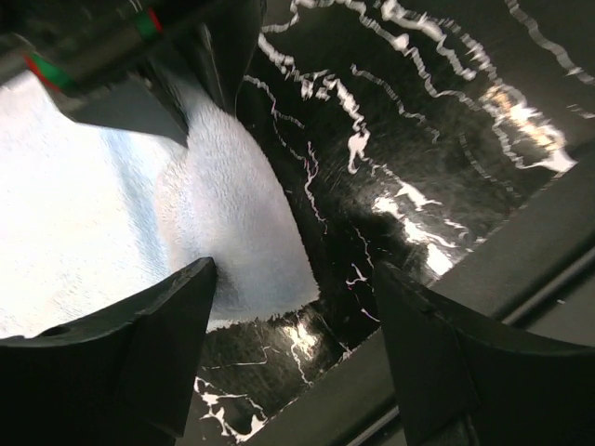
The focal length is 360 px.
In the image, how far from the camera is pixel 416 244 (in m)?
0.184

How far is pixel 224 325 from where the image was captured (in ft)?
0.669

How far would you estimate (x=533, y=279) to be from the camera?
17.4 centimetres

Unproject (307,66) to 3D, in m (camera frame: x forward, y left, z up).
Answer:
(0.196, -0.005, 0.087)

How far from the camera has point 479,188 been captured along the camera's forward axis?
0.584ft

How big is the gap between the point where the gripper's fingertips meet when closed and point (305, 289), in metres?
0.023

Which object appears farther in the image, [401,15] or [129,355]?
[401,15]

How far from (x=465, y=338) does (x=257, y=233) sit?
0.091 meters

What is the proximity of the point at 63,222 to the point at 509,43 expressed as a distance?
0.847 feet

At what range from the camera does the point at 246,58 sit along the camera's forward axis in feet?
0.406

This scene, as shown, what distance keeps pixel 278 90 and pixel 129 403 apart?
16.9cm

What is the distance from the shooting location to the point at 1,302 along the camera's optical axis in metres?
0.215

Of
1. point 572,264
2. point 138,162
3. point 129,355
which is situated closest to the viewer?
point 129,355

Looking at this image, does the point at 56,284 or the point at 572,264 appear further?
the point at 56,284

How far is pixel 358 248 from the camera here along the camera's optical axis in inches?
7.46

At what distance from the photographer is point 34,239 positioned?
0.212 m

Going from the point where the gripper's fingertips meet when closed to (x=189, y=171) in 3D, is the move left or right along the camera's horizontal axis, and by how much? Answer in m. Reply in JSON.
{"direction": "left", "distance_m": 0.045}

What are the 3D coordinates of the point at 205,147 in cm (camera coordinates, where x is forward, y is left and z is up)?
(14.4, 3.7, 3.1)

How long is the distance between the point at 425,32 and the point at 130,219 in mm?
185

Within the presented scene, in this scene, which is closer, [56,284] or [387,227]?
[387,227]

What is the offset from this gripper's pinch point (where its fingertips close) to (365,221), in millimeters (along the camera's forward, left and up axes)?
(40, -37, 22)

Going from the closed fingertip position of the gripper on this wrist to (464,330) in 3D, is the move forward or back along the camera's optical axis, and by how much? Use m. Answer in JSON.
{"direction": "back", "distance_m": 0.070}

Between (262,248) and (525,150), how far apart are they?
0.135 metres

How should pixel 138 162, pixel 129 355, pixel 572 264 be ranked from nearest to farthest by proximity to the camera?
pixel 129 355, pixel 572 264, pixel 138 162

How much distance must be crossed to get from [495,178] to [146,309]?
166 millimetres

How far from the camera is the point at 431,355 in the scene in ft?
0.293

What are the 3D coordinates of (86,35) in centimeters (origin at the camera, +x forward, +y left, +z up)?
(7.7, 4.6, 4.1)
